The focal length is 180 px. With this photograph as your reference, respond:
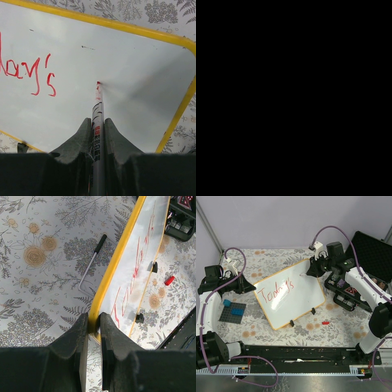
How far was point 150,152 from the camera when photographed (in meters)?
0.221

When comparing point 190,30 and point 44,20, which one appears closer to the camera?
point 44,20

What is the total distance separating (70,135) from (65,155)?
210 millimetres

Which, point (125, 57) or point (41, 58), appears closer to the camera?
point (125, 57)

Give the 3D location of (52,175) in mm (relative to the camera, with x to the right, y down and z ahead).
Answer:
(-10, 17, 39)

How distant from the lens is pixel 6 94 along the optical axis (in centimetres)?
28.9

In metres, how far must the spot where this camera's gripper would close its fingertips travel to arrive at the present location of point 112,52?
0.066

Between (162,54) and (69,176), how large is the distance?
0.430ft

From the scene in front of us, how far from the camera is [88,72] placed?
0.632 ft

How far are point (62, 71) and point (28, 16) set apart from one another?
67mm

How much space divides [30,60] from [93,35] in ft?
0.326

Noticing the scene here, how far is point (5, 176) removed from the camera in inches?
1.19

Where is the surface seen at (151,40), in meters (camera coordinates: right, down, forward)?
(0.044, -0.047, 0.145)

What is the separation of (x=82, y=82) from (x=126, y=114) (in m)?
0.063

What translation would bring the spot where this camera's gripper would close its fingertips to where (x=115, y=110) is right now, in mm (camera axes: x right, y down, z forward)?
(20, -5, 57)

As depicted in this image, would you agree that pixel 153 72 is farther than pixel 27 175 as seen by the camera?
Yes

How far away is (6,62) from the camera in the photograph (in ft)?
0.801

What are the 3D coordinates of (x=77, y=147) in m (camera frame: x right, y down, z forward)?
(-0.010, 0.023, 0.083)

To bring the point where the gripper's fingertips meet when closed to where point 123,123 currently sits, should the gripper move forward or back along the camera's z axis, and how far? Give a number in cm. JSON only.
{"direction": "forward", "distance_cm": 6.4}

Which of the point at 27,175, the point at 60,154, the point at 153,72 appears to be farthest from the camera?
the point at 153,72

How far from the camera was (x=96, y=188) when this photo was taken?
87 mm

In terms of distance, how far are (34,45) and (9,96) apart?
4.78 inches

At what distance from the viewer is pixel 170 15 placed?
14.30 inches

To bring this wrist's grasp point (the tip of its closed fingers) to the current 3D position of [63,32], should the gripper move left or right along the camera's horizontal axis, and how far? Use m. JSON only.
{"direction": "left", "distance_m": 0.035}

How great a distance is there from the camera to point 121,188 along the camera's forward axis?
0.173ft

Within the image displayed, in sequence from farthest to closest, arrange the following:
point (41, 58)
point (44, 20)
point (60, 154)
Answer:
point (41, 58), point (44, 20), point (60, 154)

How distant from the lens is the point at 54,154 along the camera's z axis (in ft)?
0.239
